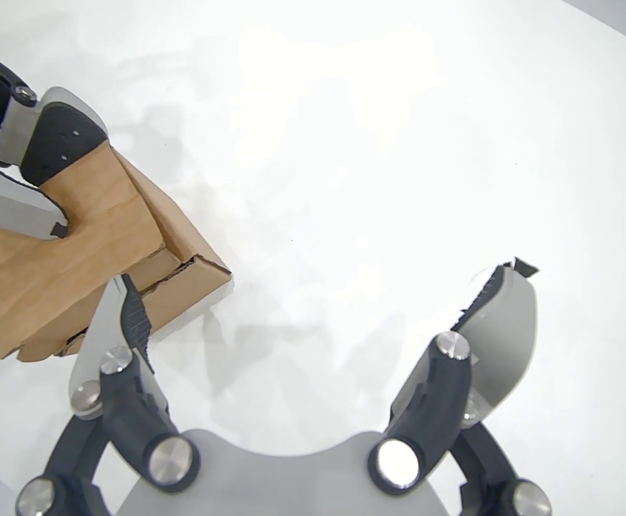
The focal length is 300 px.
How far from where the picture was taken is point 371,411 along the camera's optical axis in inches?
8.30

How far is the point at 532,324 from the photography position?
0.266 feet

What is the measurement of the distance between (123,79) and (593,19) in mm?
442

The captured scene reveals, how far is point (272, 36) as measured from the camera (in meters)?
0.253

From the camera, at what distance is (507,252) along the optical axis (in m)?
0.234

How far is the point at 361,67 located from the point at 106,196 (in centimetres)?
22.2

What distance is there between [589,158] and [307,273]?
0.256 metres

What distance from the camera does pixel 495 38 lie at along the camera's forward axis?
0.262m

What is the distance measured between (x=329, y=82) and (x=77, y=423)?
10.61 inches

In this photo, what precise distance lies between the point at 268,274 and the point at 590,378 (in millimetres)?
254

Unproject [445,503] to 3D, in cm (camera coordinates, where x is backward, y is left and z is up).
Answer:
(-20.2, -9.0, -16.7)

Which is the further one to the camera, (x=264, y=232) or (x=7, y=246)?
(x=264, y=232)

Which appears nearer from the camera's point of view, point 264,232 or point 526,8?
point 264,232

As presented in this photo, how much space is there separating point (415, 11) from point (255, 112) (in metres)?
0.175

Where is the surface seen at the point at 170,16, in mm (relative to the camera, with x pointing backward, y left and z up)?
(-253, 128, 218)

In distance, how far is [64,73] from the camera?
24.0 cm

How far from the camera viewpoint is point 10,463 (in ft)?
0.624

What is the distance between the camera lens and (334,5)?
0.261m

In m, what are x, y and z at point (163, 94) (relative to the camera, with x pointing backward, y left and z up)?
(-0.241, 0.126, 0.137)

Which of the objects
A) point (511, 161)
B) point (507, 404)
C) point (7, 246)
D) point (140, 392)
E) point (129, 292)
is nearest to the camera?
point (140, 392)

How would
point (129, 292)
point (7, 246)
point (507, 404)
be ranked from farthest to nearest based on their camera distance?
1. point (507, 404)
2. point (7, 246)
3. point (129, 292)

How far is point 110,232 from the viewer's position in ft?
0.451

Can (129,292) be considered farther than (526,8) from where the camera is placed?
No
